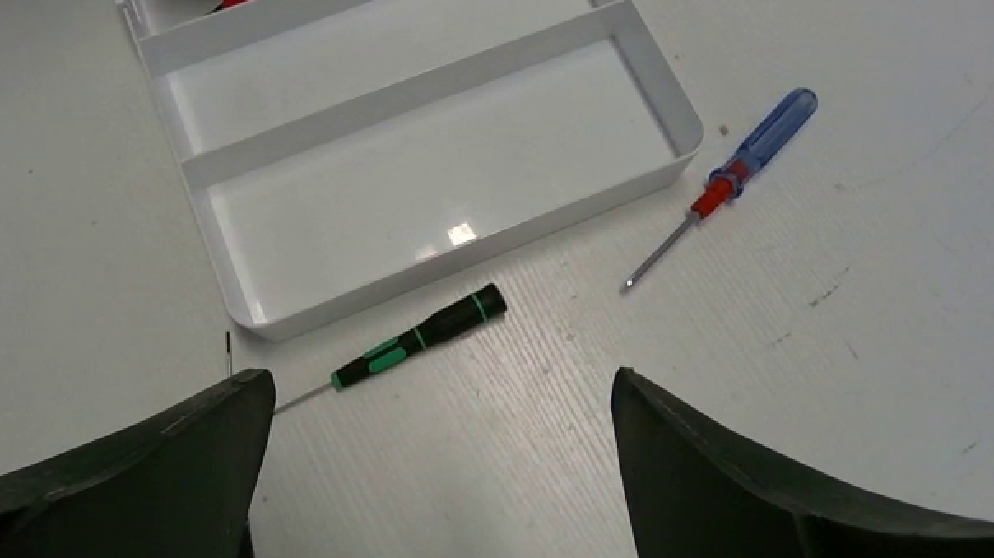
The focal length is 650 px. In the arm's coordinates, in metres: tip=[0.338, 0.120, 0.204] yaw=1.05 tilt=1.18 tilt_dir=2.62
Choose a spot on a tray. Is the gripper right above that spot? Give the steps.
Tray: at (385, 124)
Where the gripper would land: (445, 453)
Offset right in the image ≈ -0.039 m
Offset up in the image ≈ 0.186 m
Image right, in the arm's axes = (cos(yaw), sin(yaw)) = (cos(1.05), sin(1.05)) = (0.498, 0.867)
Image up, in the arm's axes = (-sin(yaw), cos(yaw)) = (-0.867, 0.498)
Move = offset right · image right + offset up · image up = -0.039 · (0.498, 0.867) + 0.186 · (-0.867, 0.498) = (-0.181, 0.059) m
Goal = tip + move = (0.338, 0.120) + (-0.181, 0.059) = (0.157, 0.179) m
Distance to move = √((-0.181)² + 0.059²) = 0.190 m
Lined up (within 0.02 m)? 0.190 ≥ 0.02, so no
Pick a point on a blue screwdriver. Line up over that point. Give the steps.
Blue screwdriver: at (724, 186)
Where the gripper would land: (445, 453)
Offset right in the image ≈ 0.150 m
Offset up in the image ≈ 0.144 m
Image right, in the arm's axes = (cos(yaw), sin(yaw)) = (cos(1.05), sin(1.05)) = (0.498, 0.867)
Image up, in the arm's axes = (-sin(yaw), cos(yaw)) = (-0.867, 0.498)
Move = offset right · image right + offset up · image up = 0.150 · (0.498, 0.867) + 0.144 · (-0.867, 0.498) = (-0.050, 0.202) m
Goal = tip + move = (0.338, 0.120) + (-0.050, 0.202) = (0.288, 0.322) m
Distance to move = √((-0.050)² + 0.202²) = 0.208 m
Lined up to begin with (within 0.02 m)? 0.208 ≥ 0.02, so no
